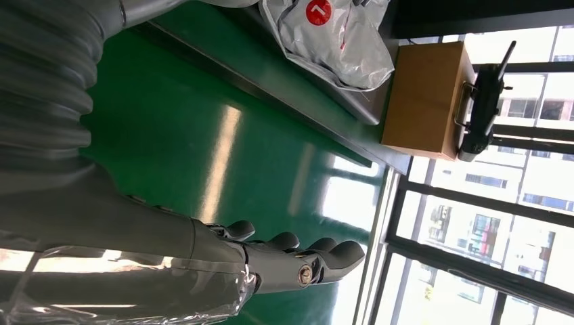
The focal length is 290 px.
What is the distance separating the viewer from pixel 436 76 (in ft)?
1.555

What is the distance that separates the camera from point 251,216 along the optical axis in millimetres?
364

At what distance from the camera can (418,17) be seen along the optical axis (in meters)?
0.378

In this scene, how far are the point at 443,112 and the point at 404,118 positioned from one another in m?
0.059

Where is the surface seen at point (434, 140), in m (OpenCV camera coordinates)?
(0.239, -0.041, 0.465)

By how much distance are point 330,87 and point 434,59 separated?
10.43 inches

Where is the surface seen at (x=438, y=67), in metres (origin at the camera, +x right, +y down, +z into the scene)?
(0.250, -0.162, 0.473)

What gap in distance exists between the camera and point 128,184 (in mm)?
244

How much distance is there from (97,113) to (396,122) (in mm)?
442

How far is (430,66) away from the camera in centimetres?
48.1

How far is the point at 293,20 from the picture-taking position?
237 mm

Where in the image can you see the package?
(338,34)

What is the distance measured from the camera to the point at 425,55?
1.595 ft

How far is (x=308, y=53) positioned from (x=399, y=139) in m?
0.297

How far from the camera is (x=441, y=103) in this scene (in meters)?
0.465
